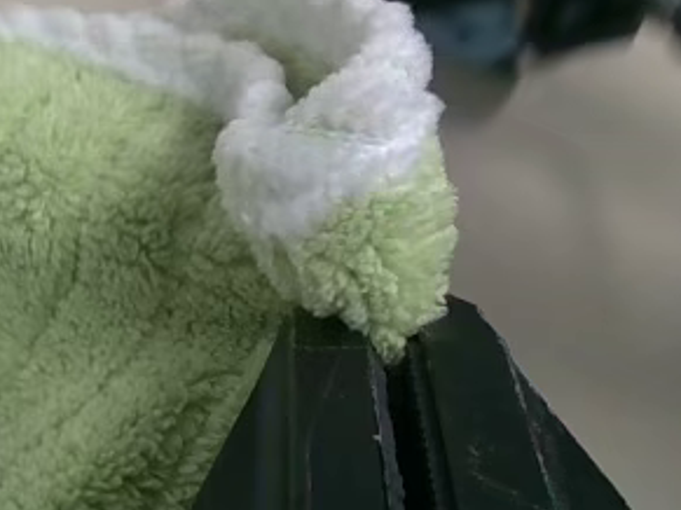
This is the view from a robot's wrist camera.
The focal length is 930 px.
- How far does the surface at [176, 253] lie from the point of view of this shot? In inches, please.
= 4.2
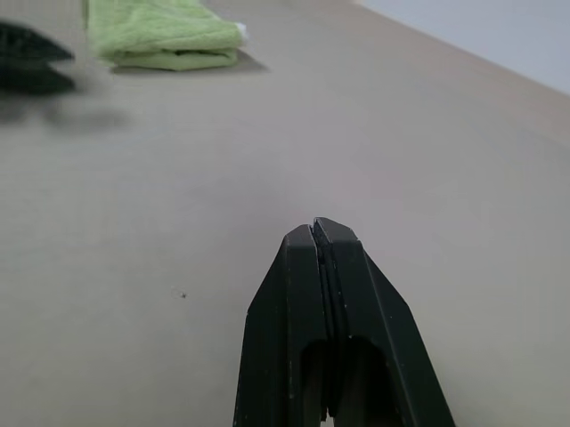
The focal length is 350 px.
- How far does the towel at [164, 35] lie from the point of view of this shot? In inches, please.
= 13.5
